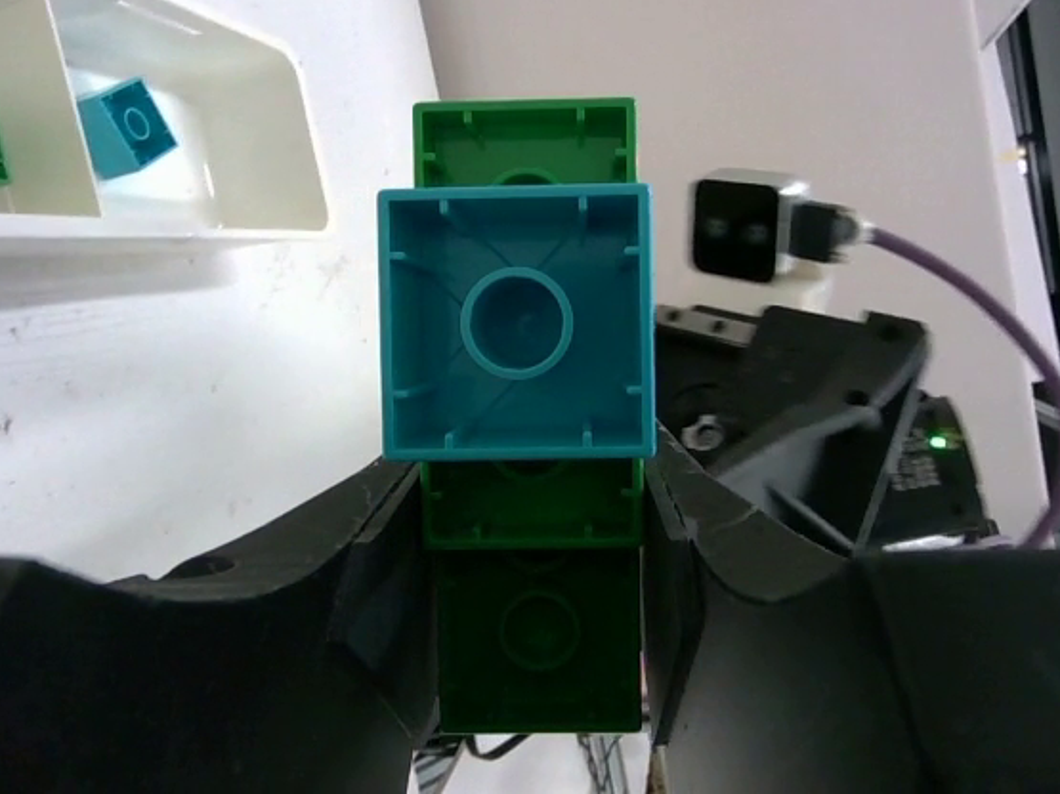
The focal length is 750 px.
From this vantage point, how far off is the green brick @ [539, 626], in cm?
Its depth is about 11.3 cm.
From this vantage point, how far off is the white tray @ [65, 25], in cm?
Its depth is about 28.0 cm.
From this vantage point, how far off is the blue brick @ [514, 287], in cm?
Its depth is about 9.7 cm.
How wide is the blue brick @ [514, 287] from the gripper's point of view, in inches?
About 1.3 in, judging by the image.
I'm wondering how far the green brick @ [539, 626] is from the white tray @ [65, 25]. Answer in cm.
Best guess: 30.1 cm.
